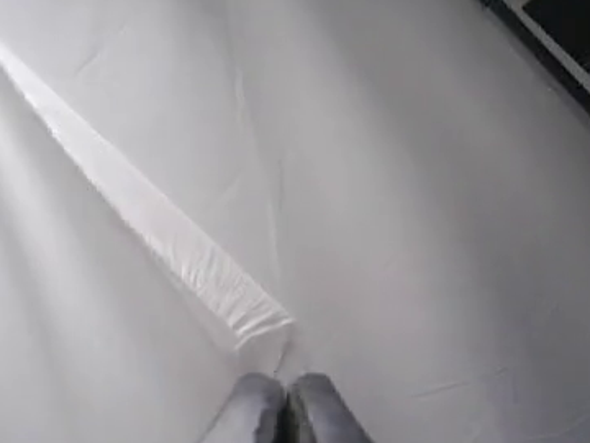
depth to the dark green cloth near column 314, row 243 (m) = not in view
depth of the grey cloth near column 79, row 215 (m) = 0.994
